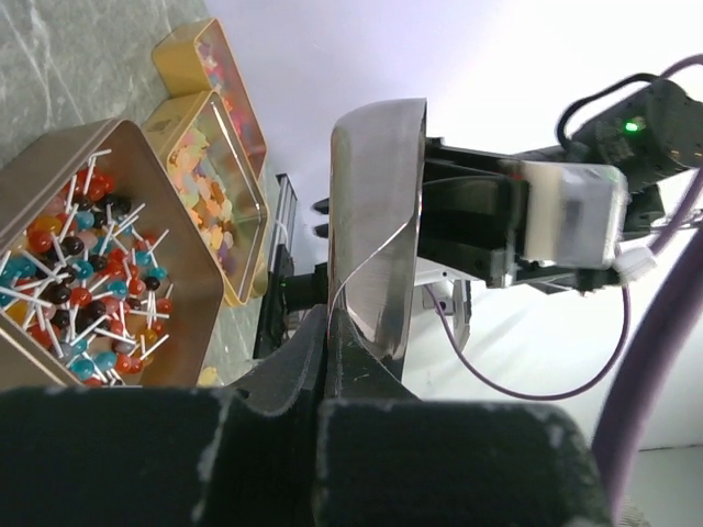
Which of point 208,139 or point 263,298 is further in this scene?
point 263,298

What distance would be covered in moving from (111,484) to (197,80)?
0.519m

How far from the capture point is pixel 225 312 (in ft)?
1.785

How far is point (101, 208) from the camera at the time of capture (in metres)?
0.337

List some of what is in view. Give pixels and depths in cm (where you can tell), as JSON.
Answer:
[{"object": "bowl", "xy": [379, 220]}, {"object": "tin", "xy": [181, 237], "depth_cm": 39.2}]

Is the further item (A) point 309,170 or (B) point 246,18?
(A) point 309,170

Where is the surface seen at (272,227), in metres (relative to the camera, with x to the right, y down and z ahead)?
(-0.141, -0.071, 0.791)

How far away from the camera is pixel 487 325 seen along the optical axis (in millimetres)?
1508

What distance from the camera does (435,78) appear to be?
765mm

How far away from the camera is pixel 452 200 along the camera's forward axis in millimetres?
251

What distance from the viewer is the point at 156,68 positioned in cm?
46.6

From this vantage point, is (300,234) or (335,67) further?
(300,234)

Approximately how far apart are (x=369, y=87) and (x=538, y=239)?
63.5 cm

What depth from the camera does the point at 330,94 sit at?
2.576 ft

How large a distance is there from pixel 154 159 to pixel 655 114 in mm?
338

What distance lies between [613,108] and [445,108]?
588 mm

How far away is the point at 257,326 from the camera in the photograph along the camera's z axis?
0.642 m

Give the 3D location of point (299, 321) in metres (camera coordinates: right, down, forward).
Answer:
(-0.086, 0.094, 0.736)
